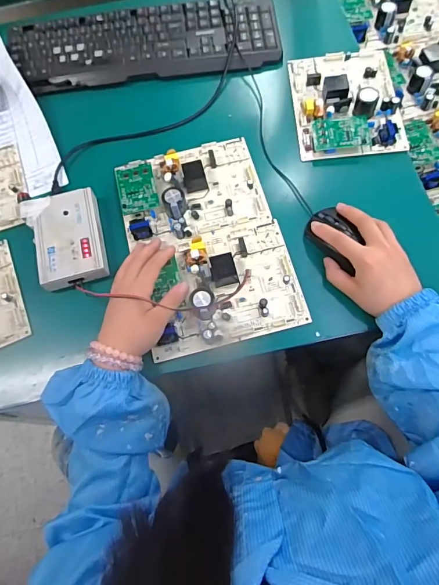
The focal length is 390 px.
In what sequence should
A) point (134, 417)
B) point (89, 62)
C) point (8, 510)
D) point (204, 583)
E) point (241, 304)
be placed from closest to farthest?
point (204, 583), point (134, 417), point (241, 304), point (89, 62), point (8, 510)

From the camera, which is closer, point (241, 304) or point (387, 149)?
point (241, 304)

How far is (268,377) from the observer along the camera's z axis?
1.168 m

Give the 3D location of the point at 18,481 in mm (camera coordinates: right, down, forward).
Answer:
(-586, 554, 1153)

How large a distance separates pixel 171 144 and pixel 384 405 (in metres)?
0.466

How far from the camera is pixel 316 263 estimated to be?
0.486 m

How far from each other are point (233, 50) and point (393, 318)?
46.7cm

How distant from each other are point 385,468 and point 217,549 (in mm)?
166

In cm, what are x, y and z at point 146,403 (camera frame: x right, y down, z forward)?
(-7.7, 11.8, 41.7)

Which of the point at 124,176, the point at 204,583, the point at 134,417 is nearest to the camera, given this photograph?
the point at 204,583

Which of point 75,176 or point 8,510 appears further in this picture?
point 8,510

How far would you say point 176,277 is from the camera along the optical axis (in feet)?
1.565

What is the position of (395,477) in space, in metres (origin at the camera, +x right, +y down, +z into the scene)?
(0.151, 0.159, 0.339)

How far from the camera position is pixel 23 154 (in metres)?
0.582

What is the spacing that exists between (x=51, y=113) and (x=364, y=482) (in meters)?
0.614

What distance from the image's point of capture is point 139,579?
0.282 meters

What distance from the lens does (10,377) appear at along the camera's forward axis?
46.5cm

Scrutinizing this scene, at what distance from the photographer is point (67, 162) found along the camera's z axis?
56.6 cm

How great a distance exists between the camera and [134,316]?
0.429 m

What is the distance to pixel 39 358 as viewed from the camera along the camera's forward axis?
470 millimetres

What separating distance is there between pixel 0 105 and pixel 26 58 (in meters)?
0.084

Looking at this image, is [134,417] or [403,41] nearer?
[134,417]

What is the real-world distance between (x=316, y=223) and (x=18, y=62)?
0.530 m
